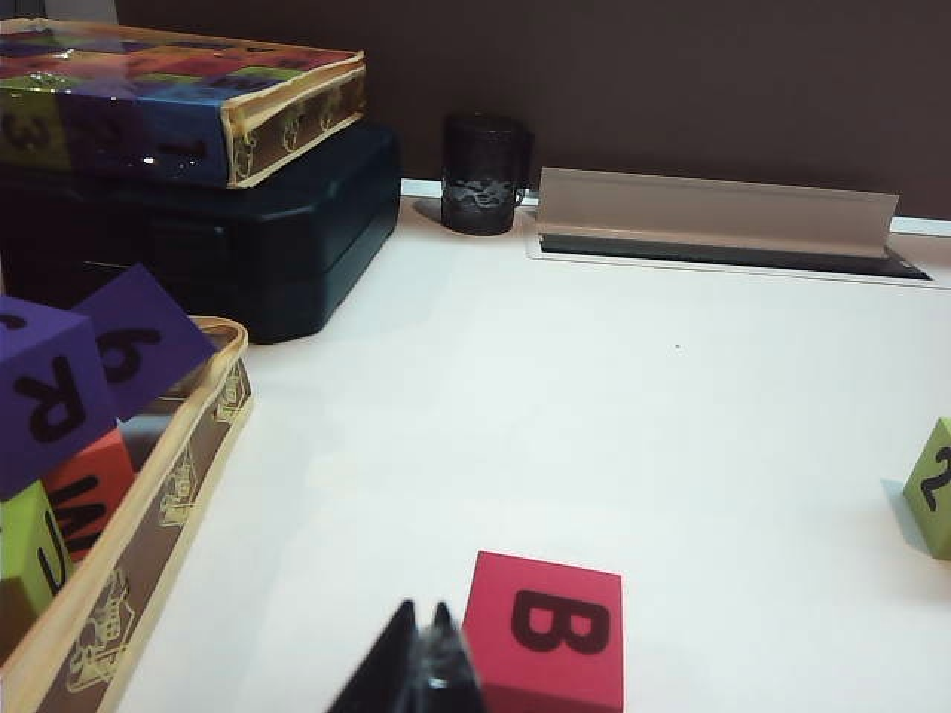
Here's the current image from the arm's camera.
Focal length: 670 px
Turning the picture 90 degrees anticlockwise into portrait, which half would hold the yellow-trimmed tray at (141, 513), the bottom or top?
Bottom.
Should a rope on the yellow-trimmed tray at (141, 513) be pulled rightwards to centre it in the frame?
Yes.
